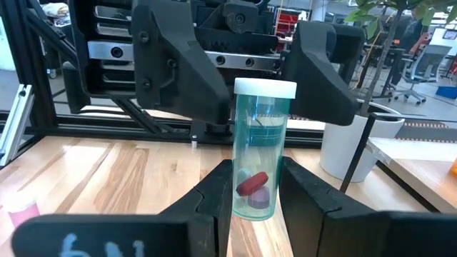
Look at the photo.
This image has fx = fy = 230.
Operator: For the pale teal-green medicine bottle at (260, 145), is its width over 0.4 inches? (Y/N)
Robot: Y.
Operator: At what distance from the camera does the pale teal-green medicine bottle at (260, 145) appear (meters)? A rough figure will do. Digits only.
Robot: 0.10
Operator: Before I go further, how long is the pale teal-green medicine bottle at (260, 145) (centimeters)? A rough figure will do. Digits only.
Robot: 7
